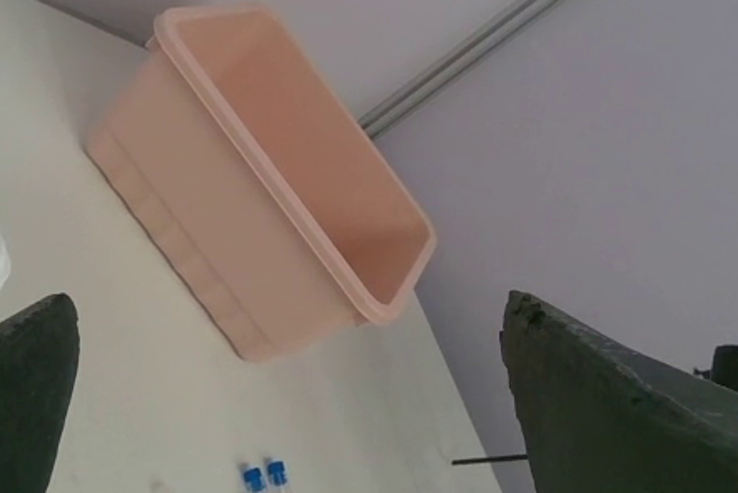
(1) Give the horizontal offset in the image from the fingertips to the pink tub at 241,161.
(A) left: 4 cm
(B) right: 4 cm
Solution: A
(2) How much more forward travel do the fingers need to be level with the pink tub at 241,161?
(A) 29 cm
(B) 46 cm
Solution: A
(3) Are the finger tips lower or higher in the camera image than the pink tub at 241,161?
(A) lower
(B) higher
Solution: A
